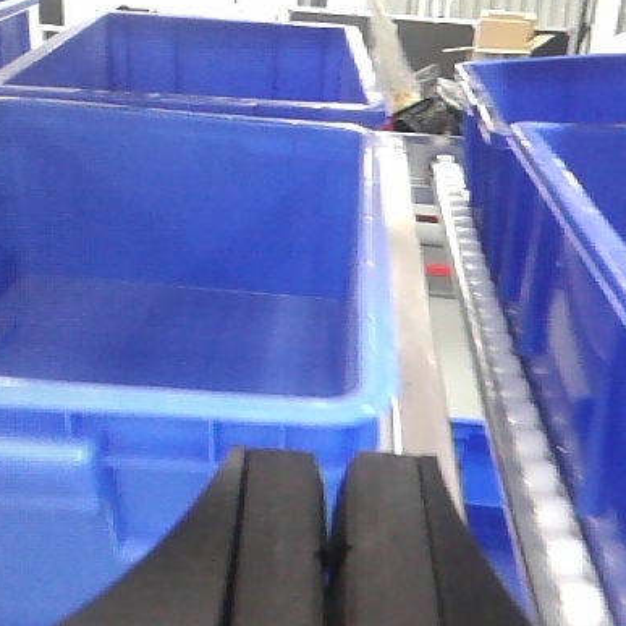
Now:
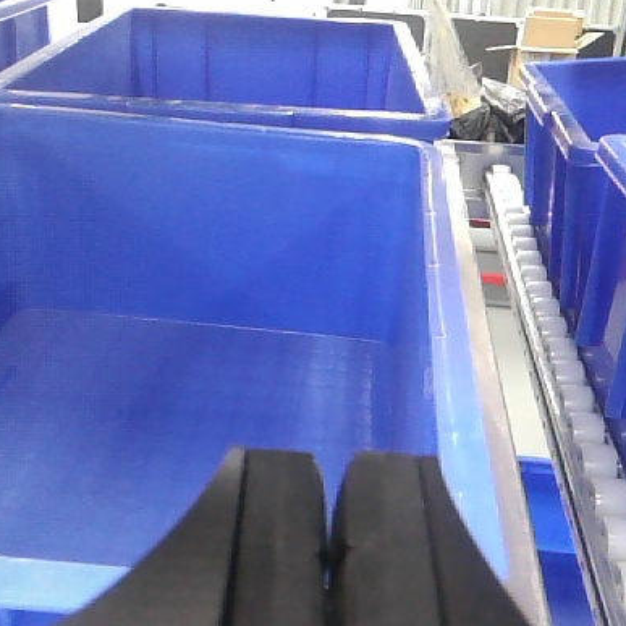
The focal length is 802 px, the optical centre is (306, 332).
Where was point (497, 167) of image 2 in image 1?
[442, 157]
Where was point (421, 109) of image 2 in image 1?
[365, 100]
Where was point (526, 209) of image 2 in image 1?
[465, 193]
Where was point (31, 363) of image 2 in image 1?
[33, 319]
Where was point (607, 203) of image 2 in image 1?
[517, 180]
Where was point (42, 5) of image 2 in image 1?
[24, 10]
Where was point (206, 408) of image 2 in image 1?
[185, 353]
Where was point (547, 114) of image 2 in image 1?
[475, 105]
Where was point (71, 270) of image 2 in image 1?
[65, 242]
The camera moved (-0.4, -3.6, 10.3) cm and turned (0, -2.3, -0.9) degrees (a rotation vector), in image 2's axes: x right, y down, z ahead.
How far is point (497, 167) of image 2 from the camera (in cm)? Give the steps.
In image 1: (442, 157)
Lens distortion: small
Without the rotation = (442, 157) rotated by (0, 2.3, 0.9) degrees = (478, 158)
Parallax in x = 478 - 497 = -19 px
Pixels from centre = 478 - 306 = 172 px
Depth = (focal length · move right - pixels from centre · move ahead) / parallax = (802 · (-0.4) - 172 · 10.3) / (-19) = (-320.8 - 1771.6) / (-19) = -2092.4 / (-19) = 110.1 cm
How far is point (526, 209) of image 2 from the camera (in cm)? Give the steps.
In image 1: (465, 193)
Lens distortion: small
Without the rotation = (465, 193) rotated by (0, 2.3, 0.9) degrees = (501, 195)
Parallax in x = 501 - 526 = -25 px
Pixels from centre = 501 - 306 = 195 px
Depth = (focal length · move right - pixels from centre · move ahead) / parallax = (802 · (-0.4) - 195 · 10.3) / (-25) = (-320.8 - 2008.5) / (-25) = -2329.3 / (-25) = 93.2 cm
